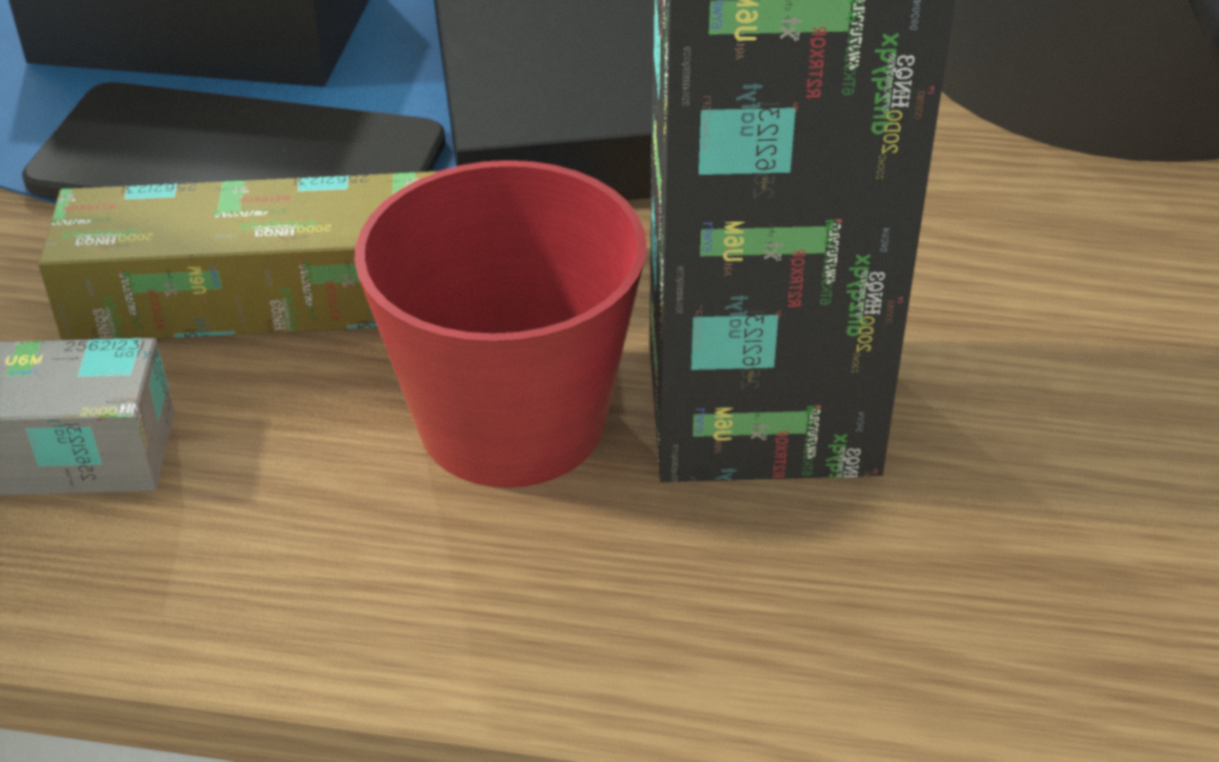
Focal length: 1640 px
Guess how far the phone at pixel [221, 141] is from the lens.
Close to 674 millimetres.

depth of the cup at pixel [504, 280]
The camera is 567 millimetres from the cup at pixel [504, 280].

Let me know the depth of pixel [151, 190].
Close to 599 millimetres.

